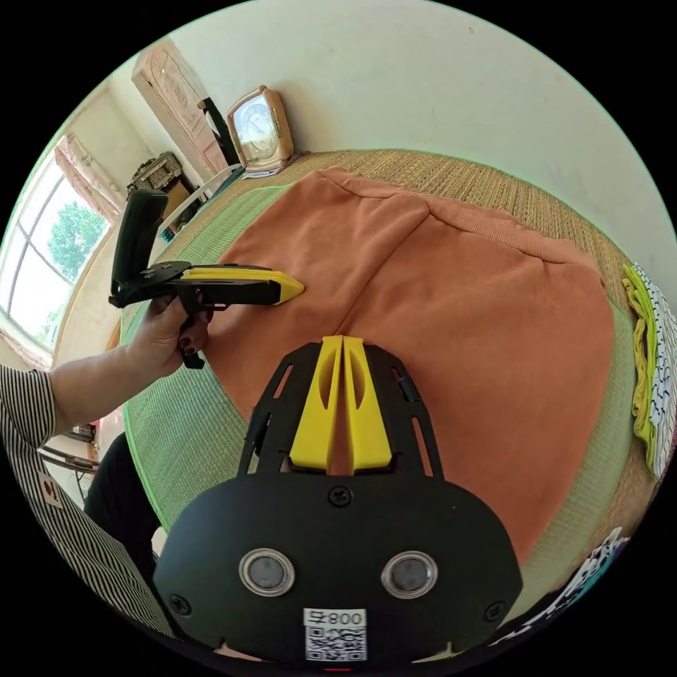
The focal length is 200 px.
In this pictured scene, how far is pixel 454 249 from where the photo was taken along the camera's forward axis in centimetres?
20.1

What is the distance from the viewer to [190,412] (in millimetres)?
230

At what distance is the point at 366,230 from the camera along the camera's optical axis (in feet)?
0.78

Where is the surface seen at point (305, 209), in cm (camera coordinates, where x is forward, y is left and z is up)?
(29.7, 6.2, 23.1)

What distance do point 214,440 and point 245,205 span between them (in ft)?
2.10

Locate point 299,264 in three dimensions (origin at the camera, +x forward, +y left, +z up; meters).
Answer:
(0.237, 0.053, 0.098)

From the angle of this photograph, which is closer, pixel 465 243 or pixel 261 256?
pixel 465 243

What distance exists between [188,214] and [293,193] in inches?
81.71

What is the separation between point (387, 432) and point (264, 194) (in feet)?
2.24

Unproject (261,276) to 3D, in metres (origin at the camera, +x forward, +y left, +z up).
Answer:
(0.177, 0.078, 0.063)

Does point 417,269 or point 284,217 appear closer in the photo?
point 417,269

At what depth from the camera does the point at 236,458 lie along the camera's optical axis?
0.18 metres

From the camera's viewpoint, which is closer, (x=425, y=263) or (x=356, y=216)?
(x=425, y=263)

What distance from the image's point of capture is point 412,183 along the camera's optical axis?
0.32 metres

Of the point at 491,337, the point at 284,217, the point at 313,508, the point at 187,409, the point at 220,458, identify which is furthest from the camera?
the point at 284,217

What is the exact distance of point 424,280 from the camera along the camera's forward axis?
0.621 feet

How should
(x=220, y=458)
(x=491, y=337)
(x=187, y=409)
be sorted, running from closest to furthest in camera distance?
(x=491, y=337), (x=220, y=458), (x=187, y=409)

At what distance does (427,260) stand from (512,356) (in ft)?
0.45

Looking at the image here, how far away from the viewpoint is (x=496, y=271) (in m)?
0.18

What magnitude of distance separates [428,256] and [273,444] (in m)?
0.23

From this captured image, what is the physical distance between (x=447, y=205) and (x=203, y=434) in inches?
18.64

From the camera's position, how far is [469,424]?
0.13 meters

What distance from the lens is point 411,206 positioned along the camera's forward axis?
0.23 m
